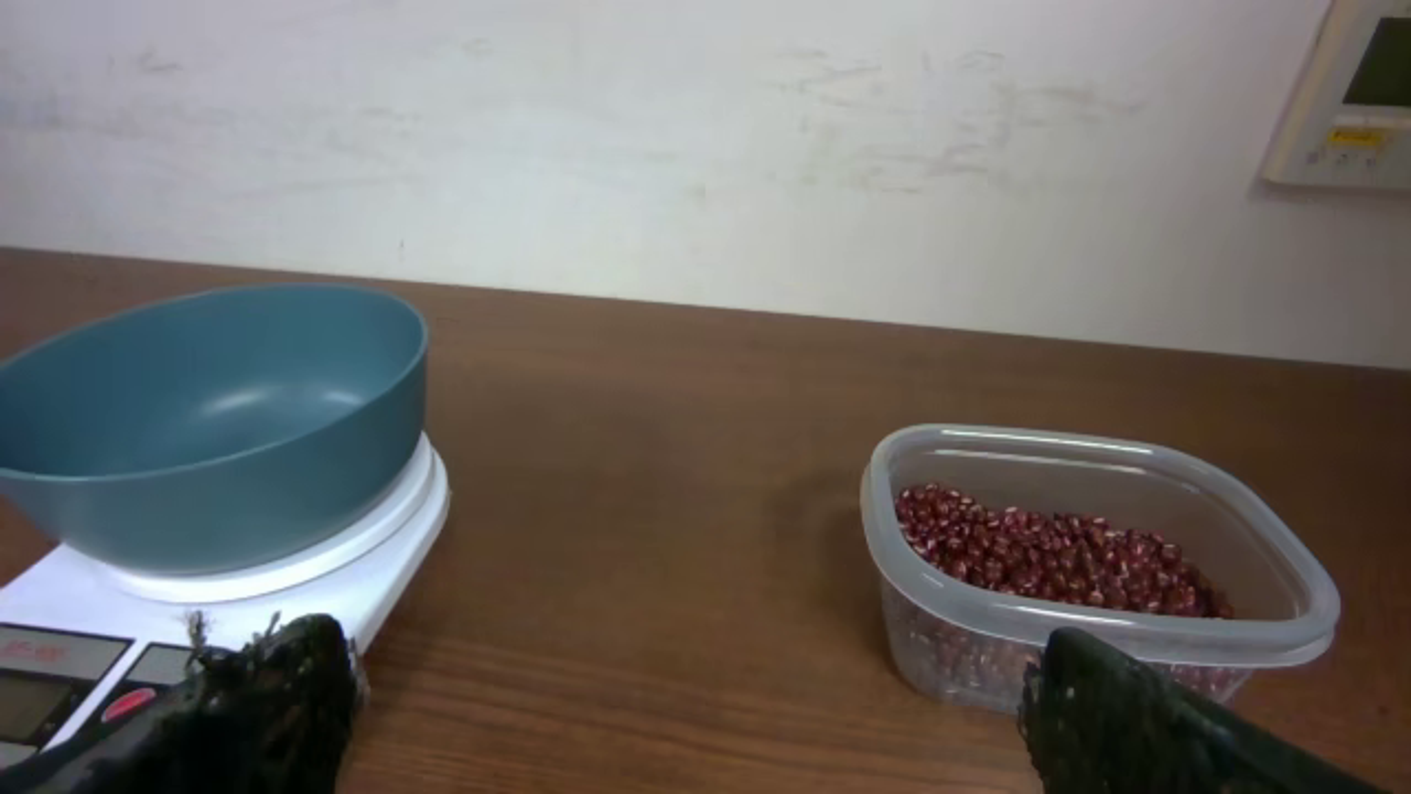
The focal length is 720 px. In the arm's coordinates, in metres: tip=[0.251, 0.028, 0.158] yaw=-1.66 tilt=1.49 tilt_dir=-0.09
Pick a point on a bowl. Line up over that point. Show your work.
Bowl: at (212, 415)
Spot straight below the gripper: below the picture
Gap right in the picture ≈ -0.245 m
Gap up in the picture ≈ 0.238 m
Picture right, in the arm's axes = (cos(yaw), sin(yaw)) = (cos(-1.66), sin(-1.66)) = (-0.089, -0.996)
Picture up, in the arm's axes = (-sin(yaw), cos(yaw)) = (0.996, -0.089)
Move = gap right × picture right + gap up × picture up = -0.245 × (-0.089, -0.996) + 0.238 × (0.996, -0.089) = (0.259, 0.223) m
Goal = tip + move = (0.251, 0.028) + (0.259, 0.223) = (0.510, 0.251) m
Length of the move = √(0.259² + 0.223²) = 0.342 m
Already lined up (within 0.02 m)? 0.342 ≥ 0.02, so no
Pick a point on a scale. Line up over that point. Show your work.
Scale: at (95, 647)
Spot straight below the gripper: below the picture
Gap right in the picture ≈ -0.225 m
Gap up in the picture ≈ 0.118 m
Picture right, in the arm's axes = (cos(yaw), sin(yaw)) = (cos(-1.66), sin(-1.66)) = (-0.089, -0.996)
Picture up, in the arm's axes = (-sin(yaw), cos(yaw)) = (0.996, -0.089)
Move = gap right × picture right + gap up × picture up = -0.225 × (-0.089, -0.996) + 0.118 × (0.996, -0.089) = (0.138, 0.214) m
Goal = tip + move = (0.251, 0.028) + (0.138, 0.214) = (0.389, 0.242) m
Length of the move = √(0.138² + 0.214²) = 0.255 m
Already lined up (within 0.02 m)? 0.255 ≥ 0.02, so no
